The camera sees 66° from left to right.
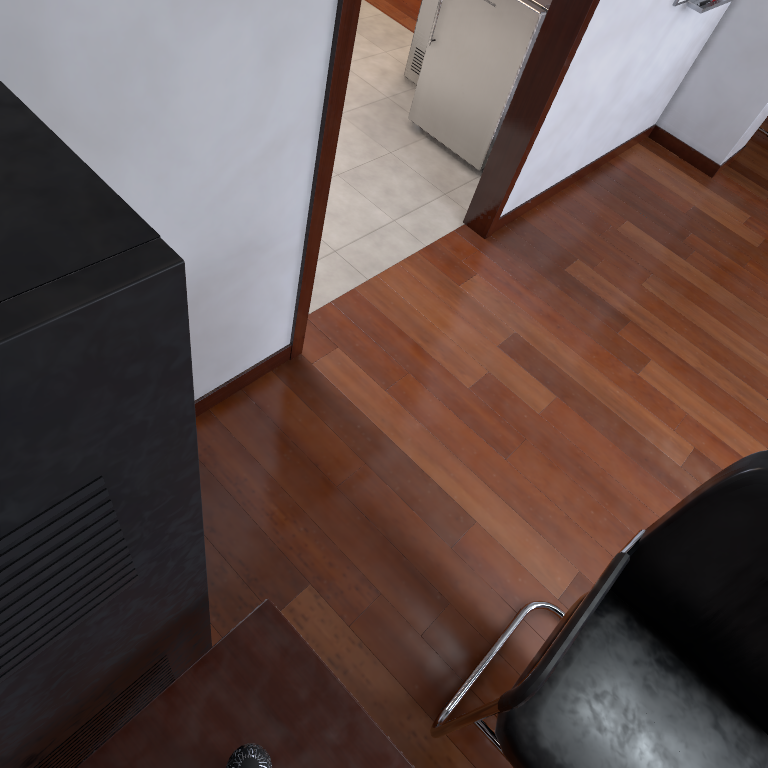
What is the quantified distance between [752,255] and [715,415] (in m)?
1.375

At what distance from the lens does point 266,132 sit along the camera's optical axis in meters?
1.378

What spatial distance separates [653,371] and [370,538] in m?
1.562

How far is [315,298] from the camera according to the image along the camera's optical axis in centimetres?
247.1

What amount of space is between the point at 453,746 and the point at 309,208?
5.097ft

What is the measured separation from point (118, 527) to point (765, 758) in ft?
4.884

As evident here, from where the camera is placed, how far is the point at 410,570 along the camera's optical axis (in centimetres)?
188.3

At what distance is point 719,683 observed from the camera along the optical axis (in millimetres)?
1380

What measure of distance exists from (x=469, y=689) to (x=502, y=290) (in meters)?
1.714

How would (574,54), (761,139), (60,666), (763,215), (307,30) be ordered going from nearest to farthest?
(60,666)
(307,30)
(574,54)
(763,215)
(761,139)

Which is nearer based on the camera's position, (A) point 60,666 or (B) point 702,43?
(A) point 60,666

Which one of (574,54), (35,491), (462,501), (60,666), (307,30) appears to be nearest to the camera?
(35,491)

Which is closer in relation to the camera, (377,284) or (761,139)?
(377,284)

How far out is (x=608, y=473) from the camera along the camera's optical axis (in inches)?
89.55

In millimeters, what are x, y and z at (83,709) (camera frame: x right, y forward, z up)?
(-492, 968, -533)

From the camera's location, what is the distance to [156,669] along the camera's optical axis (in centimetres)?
113.3

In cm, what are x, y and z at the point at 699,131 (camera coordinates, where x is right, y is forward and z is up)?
(200.4, 375.8, 160.4)

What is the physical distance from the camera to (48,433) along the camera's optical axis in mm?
436

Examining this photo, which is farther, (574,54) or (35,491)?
(574,54)

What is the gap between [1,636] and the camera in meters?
0.590

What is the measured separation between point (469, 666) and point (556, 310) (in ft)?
5.397

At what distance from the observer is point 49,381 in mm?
400

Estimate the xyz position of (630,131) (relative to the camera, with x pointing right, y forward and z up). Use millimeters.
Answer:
(1504, 3609, 1540)
